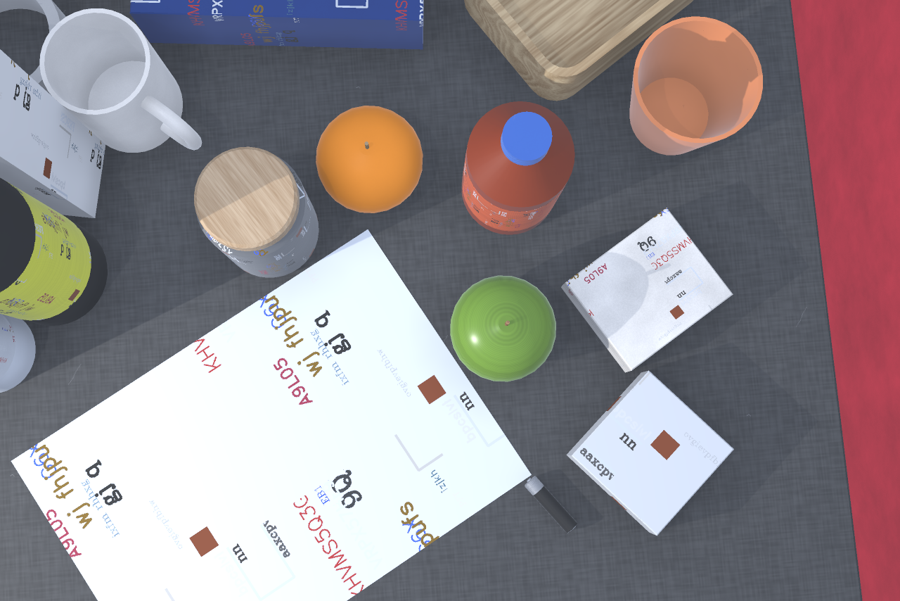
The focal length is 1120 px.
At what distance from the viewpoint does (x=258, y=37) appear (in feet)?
2.642

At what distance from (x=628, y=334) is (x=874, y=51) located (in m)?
0.509

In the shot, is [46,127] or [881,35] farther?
[881,35]

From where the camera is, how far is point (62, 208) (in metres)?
0.777

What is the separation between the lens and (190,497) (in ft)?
2.571

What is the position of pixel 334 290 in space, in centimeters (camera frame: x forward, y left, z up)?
(80.3, 8.3, 0.7)

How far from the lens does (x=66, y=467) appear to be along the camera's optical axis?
2.572 feet

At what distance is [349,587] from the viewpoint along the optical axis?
779 millimetres

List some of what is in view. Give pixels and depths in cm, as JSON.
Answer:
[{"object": "jar", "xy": [256, 212], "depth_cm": 68.7}]

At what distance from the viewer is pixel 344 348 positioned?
31.43 inches

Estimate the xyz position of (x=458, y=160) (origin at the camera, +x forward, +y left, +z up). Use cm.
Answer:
(81.6, -0.6, 10.1)

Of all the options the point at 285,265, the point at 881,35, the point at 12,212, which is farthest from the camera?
the point at 881,35

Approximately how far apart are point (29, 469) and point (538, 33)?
47.7 centimetres

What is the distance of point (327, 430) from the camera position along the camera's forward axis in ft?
2.596

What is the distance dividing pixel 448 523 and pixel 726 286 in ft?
0.836

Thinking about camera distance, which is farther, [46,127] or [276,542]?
[276,542]

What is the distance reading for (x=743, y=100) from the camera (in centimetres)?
76.1

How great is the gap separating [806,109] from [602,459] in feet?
2.277
